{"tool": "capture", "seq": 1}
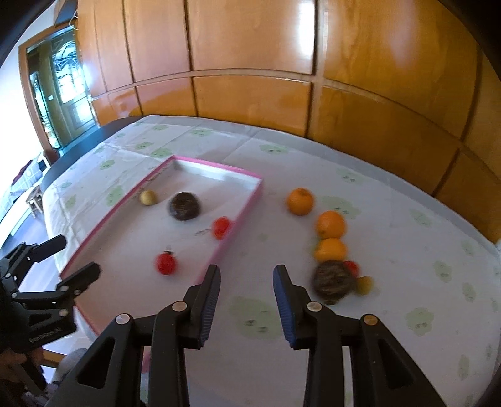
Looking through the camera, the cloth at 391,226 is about 26.4 centimetres away.
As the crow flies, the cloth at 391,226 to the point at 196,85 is 64.7 centimetres.
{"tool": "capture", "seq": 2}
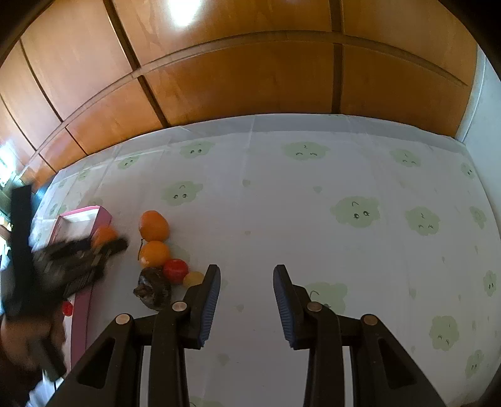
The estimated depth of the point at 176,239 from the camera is 23.1 centimetres.
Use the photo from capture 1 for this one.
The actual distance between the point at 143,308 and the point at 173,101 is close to 69.7 centimetres.
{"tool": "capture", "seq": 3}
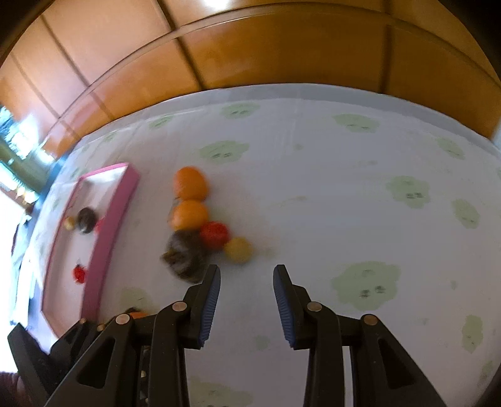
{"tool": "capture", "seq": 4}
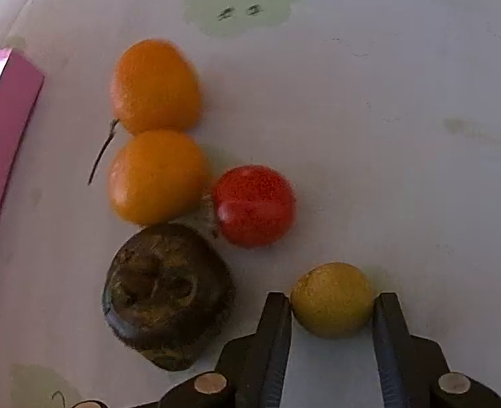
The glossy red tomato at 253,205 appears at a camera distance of 13.3 centimetres.
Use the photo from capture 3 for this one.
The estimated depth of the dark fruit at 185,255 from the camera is 15.3 centimetres.
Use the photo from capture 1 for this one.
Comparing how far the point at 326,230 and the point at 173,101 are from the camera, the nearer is the point at 326,230.
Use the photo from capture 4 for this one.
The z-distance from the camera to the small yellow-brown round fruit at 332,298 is 11.5 centimetres.
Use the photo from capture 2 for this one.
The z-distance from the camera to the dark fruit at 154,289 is 16.5 centimetres.
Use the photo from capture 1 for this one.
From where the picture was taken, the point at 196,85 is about 49.8 centimetres away.
